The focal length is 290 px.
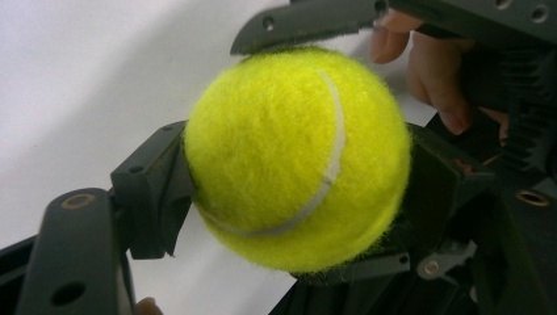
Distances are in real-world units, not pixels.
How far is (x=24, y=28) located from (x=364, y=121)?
0.466 feet

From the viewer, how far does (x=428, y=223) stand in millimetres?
83

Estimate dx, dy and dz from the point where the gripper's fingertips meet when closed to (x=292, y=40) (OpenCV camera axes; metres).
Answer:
(0.001, -0.041, 0.002)

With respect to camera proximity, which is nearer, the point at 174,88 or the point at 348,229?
the point at 348,229

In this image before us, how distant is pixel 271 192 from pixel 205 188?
0.02 m

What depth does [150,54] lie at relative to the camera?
0.14m

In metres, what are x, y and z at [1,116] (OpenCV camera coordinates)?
(-0.112, -0.017, 0.115)

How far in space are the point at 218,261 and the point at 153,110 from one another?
96 mm

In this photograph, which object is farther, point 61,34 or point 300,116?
point 61,34

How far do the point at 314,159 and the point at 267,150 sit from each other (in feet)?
0.04

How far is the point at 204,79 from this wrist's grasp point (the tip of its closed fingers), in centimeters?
7.2

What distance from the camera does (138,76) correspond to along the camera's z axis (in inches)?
5.33

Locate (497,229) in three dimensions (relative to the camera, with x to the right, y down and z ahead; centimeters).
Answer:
(5.1, 1.7, 6.7)

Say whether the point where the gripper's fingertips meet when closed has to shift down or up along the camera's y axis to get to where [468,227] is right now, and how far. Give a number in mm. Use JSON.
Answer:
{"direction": "down", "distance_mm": 23}

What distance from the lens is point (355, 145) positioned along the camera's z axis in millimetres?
78

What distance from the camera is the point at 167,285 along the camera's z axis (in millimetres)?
160

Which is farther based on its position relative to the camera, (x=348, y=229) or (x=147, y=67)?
(x=147, y=67)

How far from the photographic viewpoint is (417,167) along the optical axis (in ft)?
0.30

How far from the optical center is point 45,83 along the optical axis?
12.1cm

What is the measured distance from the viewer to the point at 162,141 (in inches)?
3.69

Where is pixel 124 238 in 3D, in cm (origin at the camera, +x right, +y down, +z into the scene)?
(-4.0, 2.1, 7.4)

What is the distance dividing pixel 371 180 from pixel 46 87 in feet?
0.45

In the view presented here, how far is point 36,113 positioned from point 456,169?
15.7 centimetres

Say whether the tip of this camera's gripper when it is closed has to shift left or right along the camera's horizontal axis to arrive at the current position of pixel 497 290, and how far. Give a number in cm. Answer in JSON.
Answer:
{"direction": "right", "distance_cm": 4.5}

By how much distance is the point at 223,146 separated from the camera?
0.08 m
